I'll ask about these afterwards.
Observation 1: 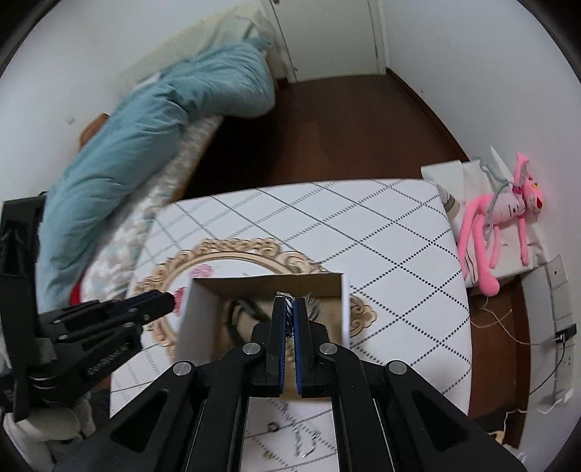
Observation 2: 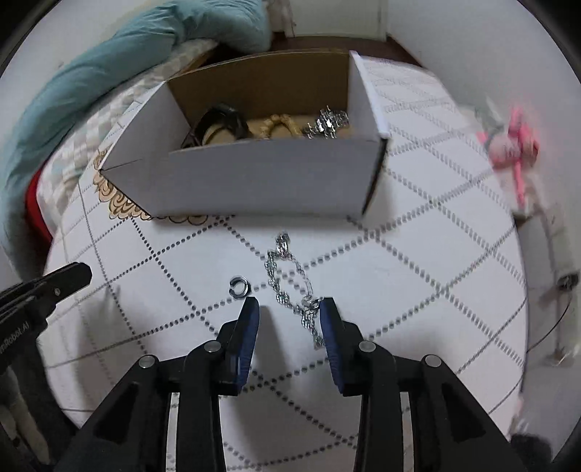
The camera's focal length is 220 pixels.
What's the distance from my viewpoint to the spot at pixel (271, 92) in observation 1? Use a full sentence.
The spot at pixel (271, 92) in observation 1 lies at roughly 111.5 cm from the camera.
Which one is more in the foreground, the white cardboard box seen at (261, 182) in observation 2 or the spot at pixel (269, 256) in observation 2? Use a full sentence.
In the depth comparison of the white cardboard box seen at (261, 182) in observation 2 and the spot at pixel (269, 256) in observation 2, the closer one is the white cardboard box seen at (261, 182) in observation 2.
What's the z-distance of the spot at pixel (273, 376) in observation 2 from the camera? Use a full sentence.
Relative to the camera, the spot at pixel (273, 376) in observation 2 sits at a depth of 11.7 cm.
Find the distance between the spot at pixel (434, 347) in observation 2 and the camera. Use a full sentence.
The distance between the lens and the spot at pixel (434, 347) in observation 2 is 10.9 cm.
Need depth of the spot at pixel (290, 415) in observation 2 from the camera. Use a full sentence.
From the lens, the spot at pixel (290, 415) in observation 2 is about 10.6 cm away.
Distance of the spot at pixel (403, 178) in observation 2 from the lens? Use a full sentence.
In camera coordinates, the spot at pixel (403, 178) in observation 2 has a depth of 15.5 cm.
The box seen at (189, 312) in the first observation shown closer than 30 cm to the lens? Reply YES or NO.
YES
